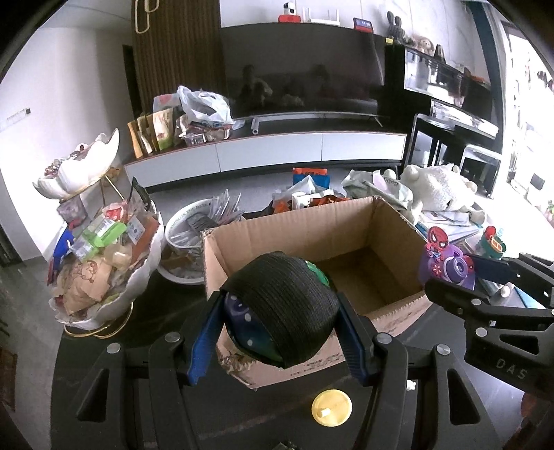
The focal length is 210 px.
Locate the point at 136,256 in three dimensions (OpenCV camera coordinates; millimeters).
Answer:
(-202, 23, 257)

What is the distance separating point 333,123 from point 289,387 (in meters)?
1.534

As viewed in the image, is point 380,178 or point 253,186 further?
point 253,186

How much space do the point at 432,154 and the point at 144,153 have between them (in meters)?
2.290

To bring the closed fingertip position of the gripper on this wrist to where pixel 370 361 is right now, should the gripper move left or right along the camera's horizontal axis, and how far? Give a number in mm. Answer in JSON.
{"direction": "right", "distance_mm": 35}

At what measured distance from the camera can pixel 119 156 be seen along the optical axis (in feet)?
7.244

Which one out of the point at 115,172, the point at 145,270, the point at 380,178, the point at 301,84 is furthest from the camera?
the point at 115,172

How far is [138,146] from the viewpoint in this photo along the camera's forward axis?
1.080m

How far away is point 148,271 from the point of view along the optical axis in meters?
0.258

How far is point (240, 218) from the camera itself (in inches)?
14.65

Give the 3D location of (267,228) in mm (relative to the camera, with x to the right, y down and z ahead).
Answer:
(-12, -14, 240)

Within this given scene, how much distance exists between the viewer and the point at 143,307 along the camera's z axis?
320 millimetres

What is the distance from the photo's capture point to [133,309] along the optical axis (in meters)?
0.316

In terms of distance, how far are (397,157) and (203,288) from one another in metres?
1.529

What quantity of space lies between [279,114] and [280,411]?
61.53 inches

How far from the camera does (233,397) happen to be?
21.8 cm

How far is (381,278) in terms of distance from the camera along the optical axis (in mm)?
287

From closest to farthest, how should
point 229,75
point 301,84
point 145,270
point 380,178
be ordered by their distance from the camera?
point 145,270 < point 380,178 < point 229,75 < point 301,84

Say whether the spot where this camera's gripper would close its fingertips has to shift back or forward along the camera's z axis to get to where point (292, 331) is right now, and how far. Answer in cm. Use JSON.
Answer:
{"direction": "back", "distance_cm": 4.6}

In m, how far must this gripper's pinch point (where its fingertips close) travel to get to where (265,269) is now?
0.038

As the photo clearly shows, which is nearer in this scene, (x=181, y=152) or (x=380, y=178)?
(x=380, y=178)

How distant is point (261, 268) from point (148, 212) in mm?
299

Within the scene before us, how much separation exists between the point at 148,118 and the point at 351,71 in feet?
4.649

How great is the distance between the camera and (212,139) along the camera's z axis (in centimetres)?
111.1

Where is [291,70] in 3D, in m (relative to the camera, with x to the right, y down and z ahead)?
(0.093, -1.144, 1.095)

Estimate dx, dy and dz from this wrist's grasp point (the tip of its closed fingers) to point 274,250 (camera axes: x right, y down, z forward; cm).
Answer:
(-0.4, -2.3, 12.3)

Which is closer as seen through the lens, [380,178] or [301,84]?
[380,178]
